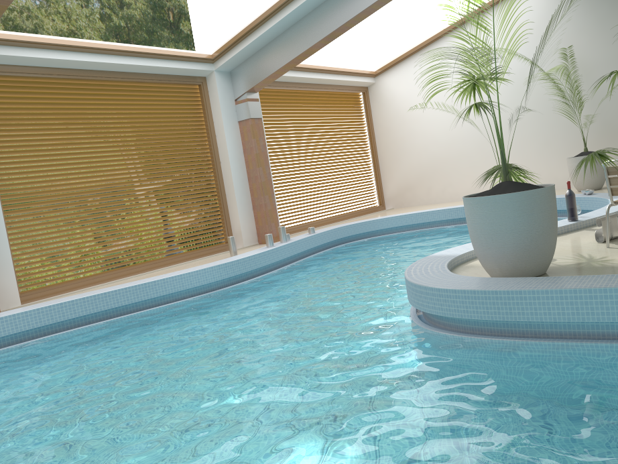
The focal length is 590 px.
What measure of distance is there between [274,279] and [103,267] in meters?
2.63

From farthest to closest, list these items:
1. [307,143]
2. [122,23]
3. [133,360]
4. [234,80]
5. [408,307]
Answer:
[122,23]
[307,143]
[234,80]
[408,307]
[133,360]

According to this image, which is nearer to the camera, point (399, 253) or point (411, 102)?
point (399, 253)

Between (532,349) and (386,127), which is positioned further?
(386,127)

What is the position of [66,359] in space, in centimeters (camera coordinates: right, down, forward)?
(-214, 112, 523)

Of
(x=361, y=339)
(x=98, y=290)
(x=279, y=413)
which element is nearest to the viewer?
(x=279, y=413)

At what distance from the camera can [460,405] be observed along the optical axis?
2.92 meters

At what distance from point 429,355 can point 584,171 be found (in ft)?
7.06

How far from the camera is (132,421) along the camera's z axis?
3413 mm

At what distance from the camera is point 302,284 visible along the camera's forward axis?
7.17 m

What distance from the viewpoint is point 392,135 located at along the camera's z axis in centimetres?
1422

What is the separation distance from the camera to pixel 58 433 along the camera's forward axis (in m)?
3.40

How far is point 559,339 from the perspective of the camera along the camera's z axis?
365cm

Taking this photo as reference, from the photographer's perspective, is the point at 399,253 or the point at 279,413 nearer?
the point at 279,413

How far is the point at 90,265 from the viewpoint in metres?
8.46

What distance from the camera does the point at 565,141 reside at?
11938mm

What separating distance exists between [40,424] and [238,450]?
1553mm

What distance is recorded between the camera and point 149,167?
371 inches

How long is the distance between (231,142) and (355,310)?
5.69 m

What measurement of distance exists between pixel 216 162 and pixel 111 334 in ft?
15.8

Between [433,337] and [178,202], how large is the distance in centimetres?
655

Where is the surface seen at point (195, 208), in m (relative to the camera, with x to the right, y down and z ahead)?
(-1.94, -0.39, 10.13)

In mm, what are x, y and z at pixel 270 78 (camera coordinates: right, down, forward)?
(-648, -2575, 10006)
